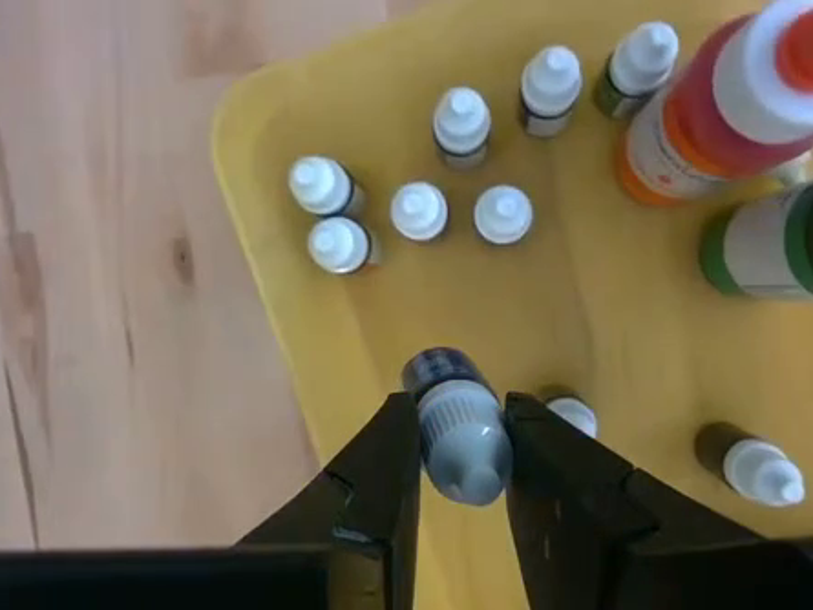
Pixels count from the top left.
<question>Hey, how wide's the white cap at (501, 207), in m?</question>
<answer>0.017 meters, roughly.</answer>
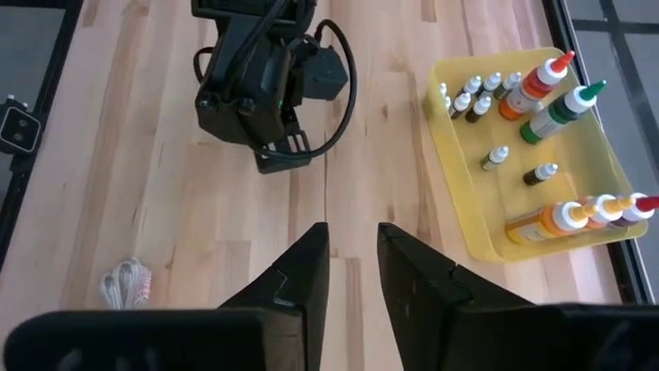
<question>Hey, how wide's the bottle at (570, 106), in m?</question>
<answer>0.030 meters, roughly.</answer>
